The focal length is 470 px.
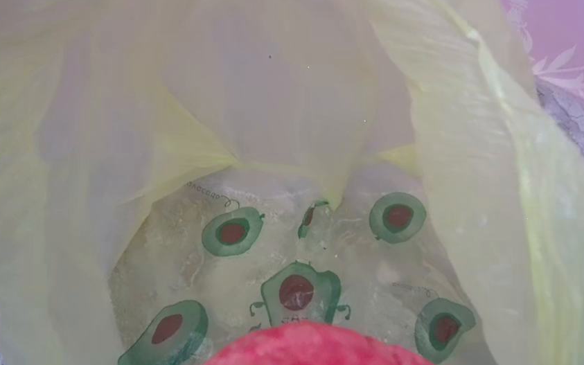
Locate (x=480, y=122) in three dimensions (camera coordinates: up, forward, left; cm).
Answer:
(1.5, 13.1, -5.3)

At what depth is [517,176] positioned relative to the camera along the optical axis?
0.411 feet

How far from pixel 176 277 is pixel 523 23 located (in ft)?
1.558

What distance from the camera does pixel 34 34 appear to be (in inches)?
5.70

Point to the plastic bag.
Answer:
(295, 72)

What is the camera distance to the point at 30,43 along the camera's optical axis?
0.145 meters

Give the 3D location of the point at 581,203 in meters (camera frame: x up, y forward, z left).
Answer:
(-0.005, 0.114, -0.073)

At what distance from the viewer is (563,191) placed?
0.381 ft

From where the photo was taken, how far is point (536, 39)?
0.544 meters

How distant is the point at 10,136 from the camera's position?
151 mm

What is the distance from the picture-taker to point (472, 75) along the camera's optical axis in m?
0.129

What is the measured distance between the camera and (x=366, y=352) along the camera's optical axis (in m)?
0.073
